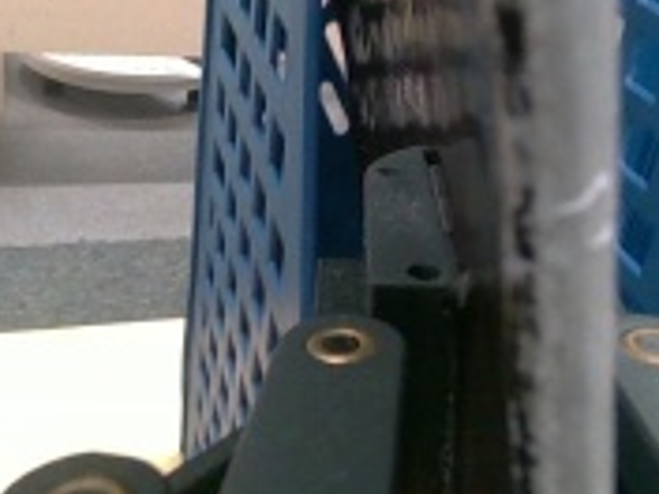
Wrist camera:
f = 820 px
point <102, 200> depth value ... 63.4 inches
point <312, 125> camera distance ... 5.1 inches
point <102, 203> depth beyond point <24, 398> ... 49.8 inches
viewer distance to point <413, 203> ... 3.9 inches
